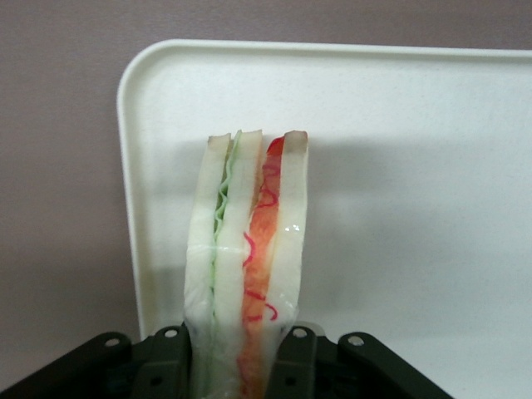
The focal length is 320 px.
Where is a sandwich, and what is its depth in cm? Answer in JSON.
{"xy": [246, 275], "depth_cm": 11.6}
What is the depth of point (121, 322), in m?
0.219
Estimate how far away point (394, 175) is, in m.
0.191
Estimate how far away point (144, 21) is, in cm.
16.8
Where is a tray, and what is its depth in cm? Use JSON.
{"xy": [432, 107], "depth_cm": 18.2}
